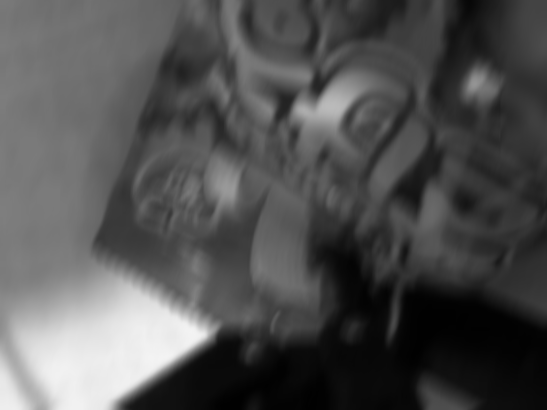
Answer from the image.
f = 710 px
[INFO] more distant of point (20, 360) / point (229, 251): Point (20, 360)
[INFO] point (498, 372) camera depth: 117 millimetres
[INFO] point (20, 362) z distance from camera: 218 millimetres
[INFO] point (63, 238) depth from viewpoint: 201 millimetres
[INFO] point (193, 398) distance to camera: 105 millimetres
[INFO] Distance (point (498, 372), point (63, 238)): 130 millimetres
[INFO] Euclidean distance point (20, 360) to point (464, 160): 161 millimetres
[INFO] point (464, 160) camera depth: 113 millimetres
